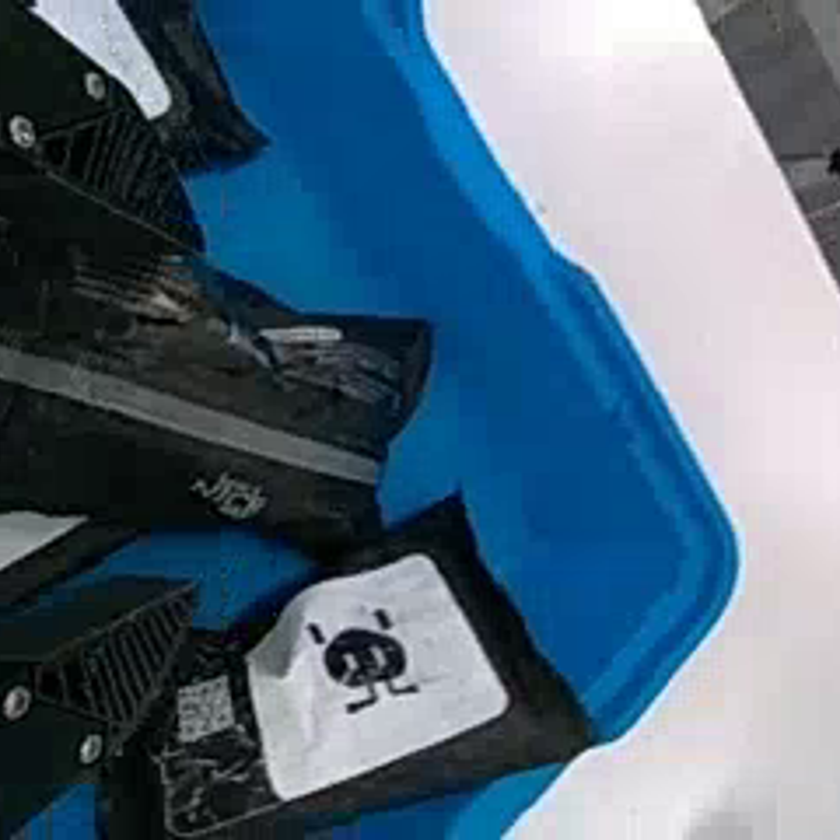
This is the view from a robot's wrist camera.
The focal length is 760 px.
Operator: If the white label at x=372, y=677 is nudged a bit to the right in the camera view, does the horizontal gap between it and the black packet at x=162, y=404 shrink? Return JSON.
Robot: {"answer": "no"}
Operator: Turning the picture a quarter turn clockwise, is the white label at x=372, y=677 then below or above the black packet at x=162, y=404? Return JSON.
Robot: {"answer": "below"}
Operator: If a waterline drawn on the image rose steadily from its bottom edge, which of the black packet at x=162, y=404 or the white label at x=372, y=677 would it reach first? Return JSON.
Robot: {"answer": "the white label"}
